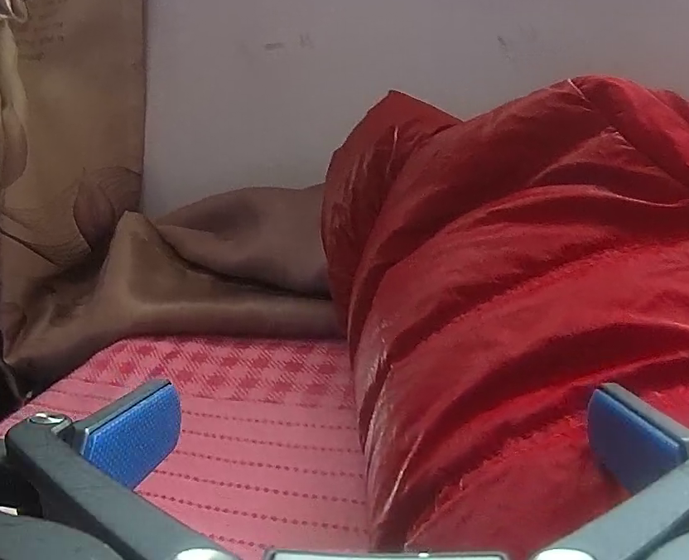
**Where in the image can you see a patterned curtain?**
(12,17)

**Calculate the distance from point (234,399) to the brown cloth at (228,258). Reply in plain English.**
Looks like 0.169 m.

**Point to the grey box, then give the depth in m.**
This image doesn't seem to have a grey box in it.

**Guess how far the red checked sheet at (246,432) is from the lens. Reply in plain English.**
About 0.383 m.

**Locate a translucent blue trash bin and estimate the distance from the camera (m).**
The camera can't see the translucent blue trash bin from here.

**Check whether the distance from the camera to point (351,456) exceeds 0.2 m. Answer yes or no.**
Yes.

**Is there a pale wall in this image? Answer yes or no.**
Yes.

